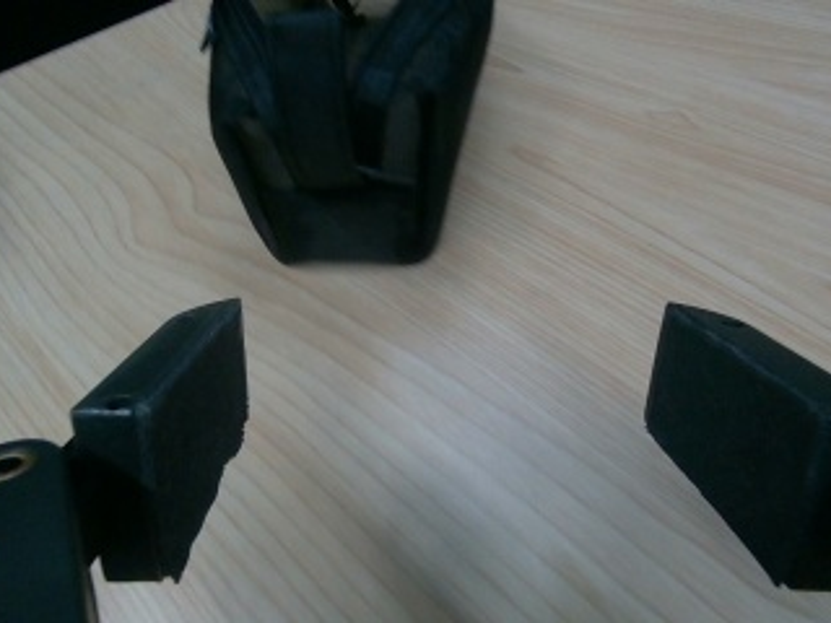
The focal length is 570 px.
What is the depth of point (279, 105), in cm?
14.4
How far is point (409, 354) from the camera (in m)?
0.17
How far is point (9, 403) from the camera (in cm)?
17.0
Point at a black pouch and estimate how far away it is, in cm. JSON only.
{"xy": [341, 89], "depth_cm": 14.0}
